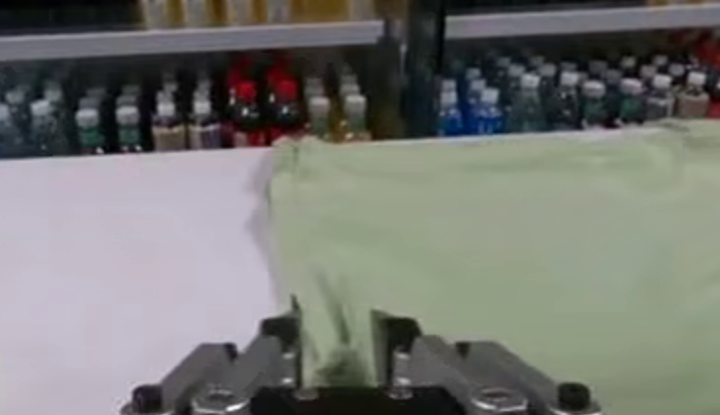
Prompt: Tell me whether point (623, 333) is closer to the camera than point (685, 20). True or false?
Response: True

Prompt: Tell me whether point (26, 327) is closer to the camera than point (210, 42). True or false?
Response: True

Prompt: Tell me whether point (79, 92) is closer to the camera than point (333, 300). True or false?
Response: False

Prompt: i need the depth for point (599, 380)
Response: Approx. 28.6 centimetres

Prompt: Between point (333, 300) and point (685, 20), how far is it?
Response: Approx. 119.5 centimetres

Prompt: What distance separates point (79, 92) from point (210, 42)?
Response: Approx. 34.8 centimetres

